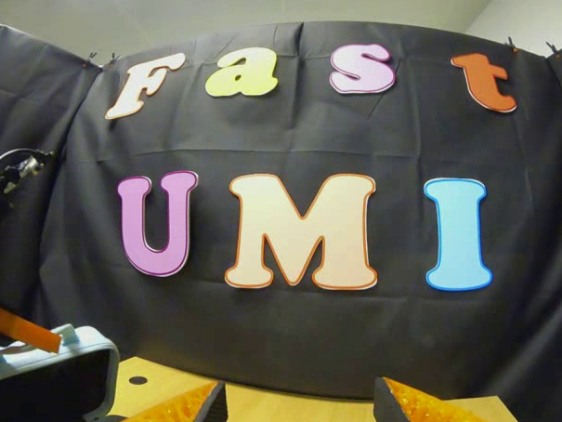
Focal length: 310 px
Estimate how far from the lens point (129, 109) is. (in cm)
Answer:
Around 96 cm
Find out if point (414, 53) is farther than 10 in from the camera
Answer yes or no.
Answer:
Yes
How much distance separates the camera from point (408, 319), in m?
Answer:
Around 0.62 m
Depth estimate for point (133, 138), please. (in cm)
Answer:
Around 92 cm
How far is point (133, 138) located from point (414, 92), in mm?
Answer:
Around 911 mm
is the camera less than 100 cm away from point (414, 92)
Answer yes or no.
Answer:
Yes
